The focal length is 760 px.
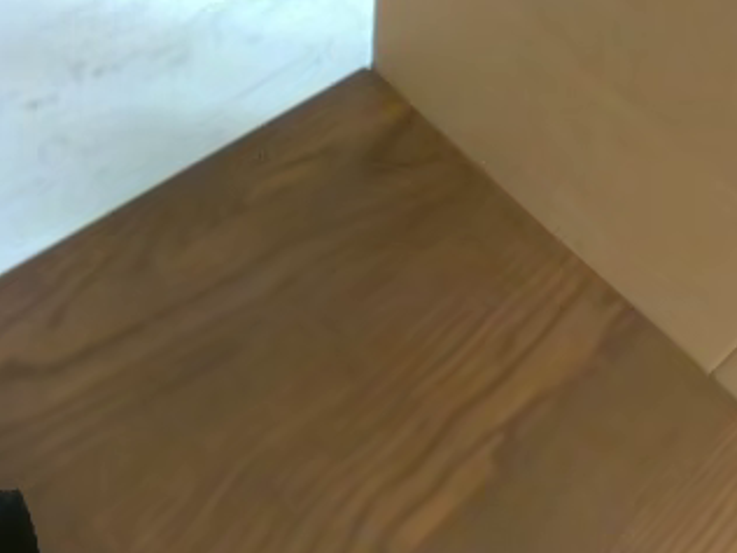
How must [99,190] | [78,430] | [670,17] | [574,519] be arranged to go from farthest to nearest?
[99,190] > [78,430] > [574,519] > [670,17]

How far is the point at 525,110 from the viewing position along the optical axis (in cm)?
57.0

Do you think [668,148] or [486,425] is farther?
[486,425]

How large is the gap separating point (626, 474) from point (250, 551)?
265 mm

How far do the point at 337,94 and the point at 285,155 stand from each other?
3.35 inches

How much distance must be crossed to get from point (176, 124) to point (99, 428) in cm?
23.7

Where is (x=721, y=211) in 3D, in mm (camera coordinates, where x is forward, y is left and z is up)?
(460, -227, 42)

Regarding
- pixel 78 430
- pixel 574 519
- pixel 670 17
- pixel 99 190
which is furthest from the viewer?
pixel 99 190

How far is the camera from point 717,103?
417 mm

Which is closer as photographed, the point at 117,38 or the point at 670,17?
the point at 670,17

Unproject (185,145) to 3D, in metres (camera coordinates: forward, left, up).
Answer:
(0.648, 0.147, 0.107)

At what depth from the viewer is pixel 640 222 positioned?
534mm

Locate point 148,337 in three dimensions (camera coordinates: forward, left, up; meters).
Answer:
(0.588, 0.160, -0.045)

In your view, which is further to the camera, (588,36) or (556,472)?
(556,472)

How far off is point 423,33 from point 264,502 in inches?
15.18

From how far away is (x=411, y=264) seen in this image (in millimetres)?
620

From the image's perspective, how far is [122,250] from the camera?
2.053 feet

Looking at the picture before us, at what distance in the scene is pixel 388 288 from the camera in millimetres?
609

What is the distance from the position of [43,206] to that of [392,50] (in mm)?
312

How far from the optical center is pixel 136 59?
55.2 cm

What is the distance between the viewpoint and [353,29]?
2.231ft

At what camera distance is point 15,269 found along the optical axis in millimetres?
617

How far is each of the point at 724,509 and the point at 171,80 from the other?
51.4 cm
